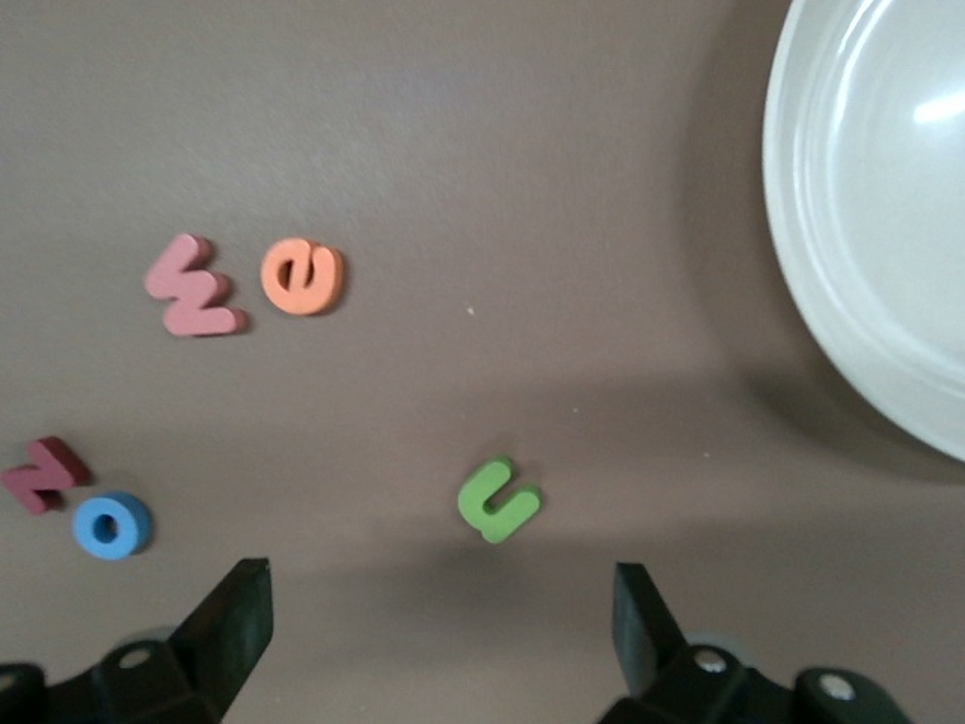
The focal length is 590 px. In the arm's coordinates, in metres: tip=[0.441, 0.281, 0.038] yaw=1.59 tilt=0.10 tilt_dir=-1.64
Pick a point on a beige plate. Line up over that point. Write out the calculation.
Beige plate: at (888, 227)
Where the gripper would land: (466, 522)
Error right in the image ~ 0.132 m
Error up in the image ~ 0.097 m
Image right, in the arm's axes = (cos(yaw), sin(yaw)) = (cos(1.59), sin(1.59)) = (-0.019, 1.000)
Image up, in the arm's axes = (-sin(yaw), cos(yaw)) = (-1.000, -0.019)
Move = error right * image right + error up * image up = 0.132 * (-0.019, 1.000) + 0.097 * (-1.000, -0.019) = (-0.100, 0.130) m
Goal = tip + move = (0.441, 0.281) + (-0.100, 0.130) = (0.341, 0.411) m
Distance to move = sqrt((-0.100)**2 + 0.130**2) = 0.164 m
Lined up already (within 0.02 m)? 0.164 >= 0.02, so no
